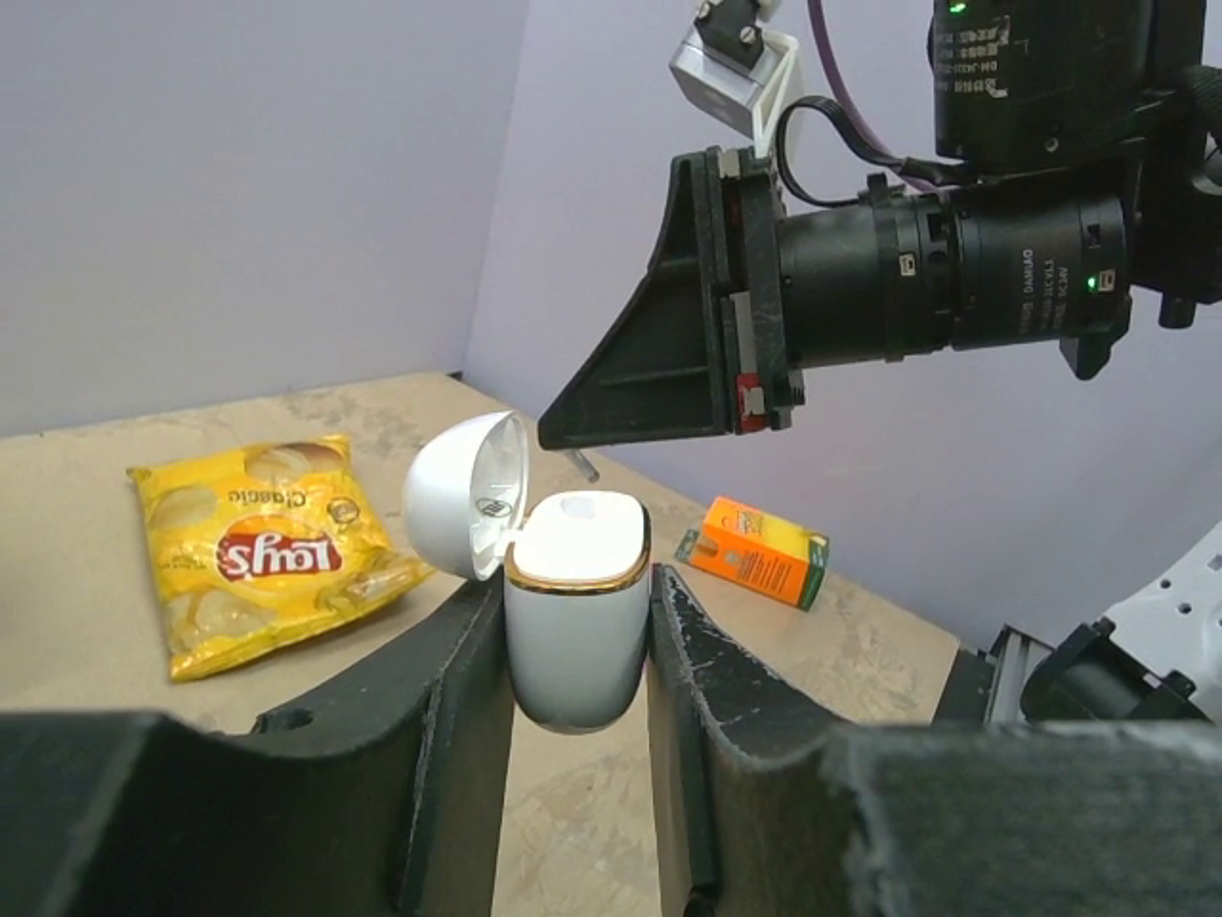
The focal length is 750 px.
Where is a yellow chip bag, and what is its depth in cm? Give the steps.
Position in the image: (270, 545)
Edge pixels: (155, 575), (382, 528)
Size in the image = √((382 - 155)² + (575 - 528)²) = 232 px
Real size ≈ 15.8 cm
Distance = focal length · real size / size in the image = 750 · 15.8 / 232 = 51.1 cm
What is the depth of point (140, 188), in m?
0.607
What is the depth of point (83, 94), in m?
0.552
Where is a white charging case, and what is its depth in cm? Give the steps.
Position in the image: (575, 558)
Edge pixels: (459, 424), (637, 689)
Size in the image = √((637 - 459)² + (689 - 424)²) = 319 px
Real size ≈ 5.0 cm
Distance = focal length · real size / size in the image = 750 · 5.0 / 319 = 11.8 cm
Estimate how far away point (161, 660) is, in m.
0.429
